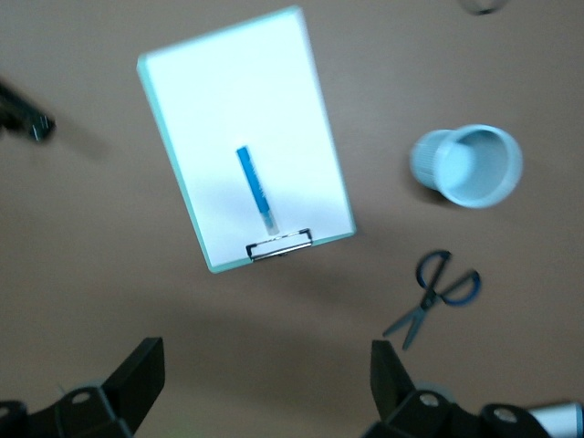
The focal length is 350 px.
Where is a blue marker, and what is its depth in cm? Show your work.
Location: (242, 152)
Edge pixels: (241, 148), (274, 234)
Apparent size = sqrt((274 - 241)^2 + (234 - 148)^2) = 92 px
Actual size ≈ 12.7 cm
Distance from the camera = focal length * actual size / apparent size = 350 * 12.7 / 92 = 48.3 cm
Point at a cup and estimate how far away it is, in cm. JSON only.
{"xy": [471, 163], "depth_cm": 46.0}
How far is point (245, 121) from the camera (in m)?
0.47
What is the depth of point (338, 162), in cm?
48.4
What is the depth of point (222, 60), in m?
0.46
